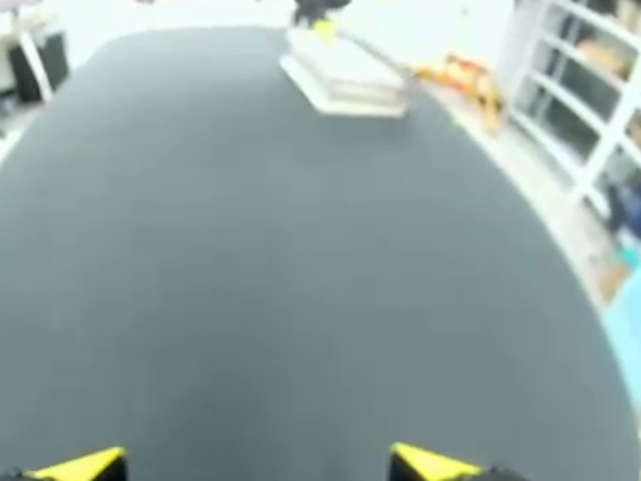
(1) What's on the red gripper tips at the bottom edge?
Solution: The tips are yellow and black, not red.
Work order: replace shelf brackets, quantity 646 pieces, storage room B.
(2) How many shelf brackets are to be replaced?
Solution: The work order lists 646 pieces.
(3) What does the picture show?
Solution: A blurry view over a big dark grey surface with a flat white stack at its far end, white shelving on the right, and yellow and black gripper tips at the bottom.
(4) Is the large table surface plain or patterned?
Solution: Plain
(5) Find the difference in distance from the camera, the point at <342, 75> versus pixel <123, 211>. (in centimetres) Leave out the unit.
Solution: 18.3
